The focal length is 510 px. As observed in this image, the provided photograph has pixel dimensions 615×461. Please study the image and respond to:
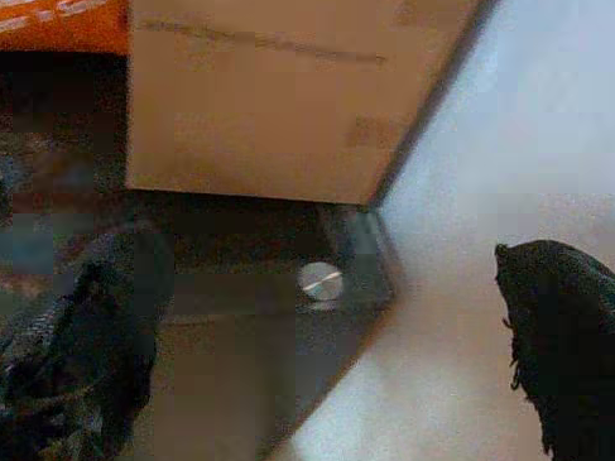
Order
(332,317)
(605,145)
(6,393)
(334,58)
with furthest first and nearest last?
(332,317) → (334,58) → (605,145) → (6,393)

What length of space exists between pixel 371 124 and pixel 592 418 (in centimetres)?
29.9

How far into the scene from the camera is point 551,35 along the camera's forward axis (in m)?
0.25

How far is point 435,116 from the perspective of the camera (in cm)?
33.8

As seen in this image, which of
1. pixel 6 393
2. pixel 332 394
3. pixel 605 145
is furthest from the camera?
pixel 332 394

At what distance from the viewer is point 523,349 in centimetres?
9.3

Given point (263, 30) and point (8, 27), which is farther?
point (8, 27)

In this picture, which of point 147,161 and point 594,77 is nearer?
point 594,77

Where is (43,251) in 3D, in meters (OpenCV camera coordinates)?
(-0.159, 0.013, 0.302)

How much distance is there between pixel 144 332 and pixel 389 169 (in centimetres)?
32.6

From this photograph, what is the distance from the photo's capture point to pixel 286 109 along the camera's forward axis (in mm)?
329

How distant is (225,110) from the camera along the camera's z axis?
322 millimetres

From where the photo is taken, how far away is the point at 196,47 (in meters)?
0.28

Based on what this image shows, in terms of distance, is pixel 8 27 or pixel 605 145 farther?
pixel 8 27

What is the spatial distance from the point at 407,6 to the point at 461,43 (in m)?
0.05

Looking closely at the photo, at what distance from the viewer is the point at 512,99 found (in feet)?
0.91

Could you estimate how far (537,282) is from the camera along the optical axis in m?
0.09

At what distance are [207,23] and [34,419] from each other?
24.8 centimetres

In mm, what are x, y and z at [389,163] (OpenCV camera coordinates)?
(63, -52, 391)

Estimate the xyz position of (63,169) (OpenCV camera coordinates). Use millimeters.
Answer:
(-164, -41, 336)

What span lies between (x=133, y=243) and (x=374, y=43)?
250mm

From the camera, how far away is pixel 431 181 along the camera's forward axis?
348 millimetres

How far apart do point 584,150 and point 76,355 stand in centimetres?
24.0
